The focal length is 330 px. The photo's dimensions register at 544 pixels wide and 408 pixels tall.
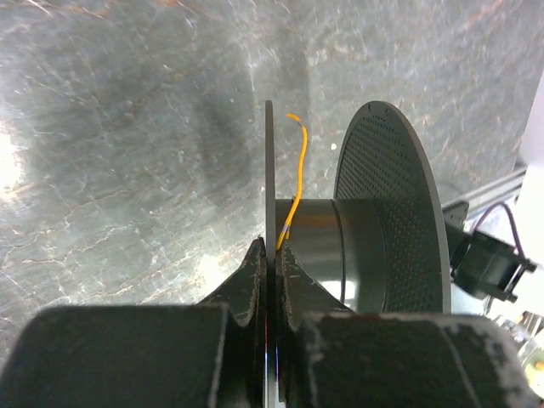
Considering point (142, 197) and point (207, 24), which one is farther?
point (142, 197)

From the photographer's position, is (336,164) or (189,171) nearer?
(189,171)

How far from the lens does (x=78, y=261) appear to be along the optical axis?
11.02 inches

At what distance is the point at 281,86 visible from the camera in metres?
0.32

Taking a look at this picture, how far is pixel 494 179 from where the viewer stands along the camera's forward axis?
0.63 m

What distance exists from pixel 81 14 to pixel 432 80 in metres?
0.39

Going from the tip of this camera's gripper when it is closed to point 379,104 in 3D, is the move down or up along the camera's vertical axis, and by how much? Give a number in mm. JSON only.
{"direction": "up", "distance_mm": 74}

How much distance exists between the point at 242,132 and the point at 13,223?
0.20 meters

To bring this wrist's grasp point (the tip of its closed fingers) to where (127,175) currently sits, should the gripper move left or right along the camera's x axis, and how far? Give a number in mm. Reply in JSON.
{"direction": "left", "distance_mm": 121}

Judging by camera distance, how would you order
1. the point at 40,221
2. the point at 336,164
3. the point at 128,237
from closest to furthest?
the point at 40,221, the point at 128,237, the point at 336,164

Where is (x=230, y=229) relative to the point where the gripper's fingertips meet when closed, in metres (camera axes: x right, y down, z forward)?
(-0.046, 0.007, 0.201)

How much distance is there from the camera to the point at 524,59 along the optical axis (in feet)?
1.72

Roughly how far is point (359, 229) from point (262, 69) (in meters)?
0.19

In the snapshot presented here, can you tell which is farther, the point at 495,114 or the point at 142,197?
the point at 495,114

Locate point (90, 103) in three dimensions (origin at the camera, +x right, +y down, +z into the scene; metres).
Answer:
(-0.136, -0.074, 0.241)

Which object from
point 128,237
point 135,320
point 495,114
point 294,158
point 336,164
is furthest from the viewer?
point 495,114

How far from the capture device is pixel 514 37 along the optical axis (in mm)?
487

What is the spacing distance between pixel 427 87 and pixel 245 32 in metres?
0.27

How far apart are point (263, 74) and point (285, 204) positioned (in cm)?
16.4

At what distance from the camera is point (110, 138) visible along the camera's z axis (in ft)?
0.84

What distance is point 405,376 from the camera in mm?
30

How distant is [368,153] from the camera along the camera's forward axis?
192 millimetres

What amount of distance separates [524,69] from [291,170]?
0.46m

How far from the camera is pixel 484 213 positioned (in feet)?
2.15

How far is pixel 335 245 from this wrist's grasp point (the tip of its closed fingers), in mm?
40

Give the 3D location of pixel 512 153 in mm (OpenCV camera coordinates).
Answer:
(446, -97, 626)

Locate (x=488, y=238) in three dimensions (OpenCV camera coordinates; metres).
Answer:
(0.296, 0.047, 0.464)
